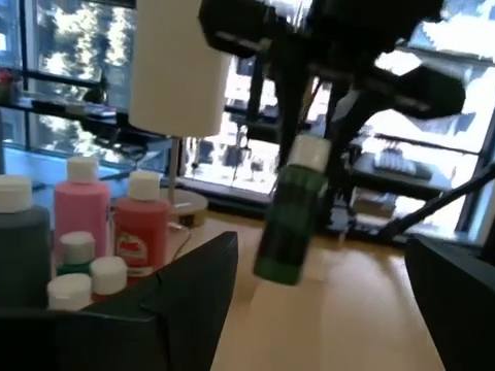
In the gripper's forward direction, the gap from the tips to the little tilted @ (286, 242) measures 2.6 inches.
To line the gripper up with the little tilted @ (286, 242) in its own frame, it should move 0.5 inches left and 1.4 inches down.
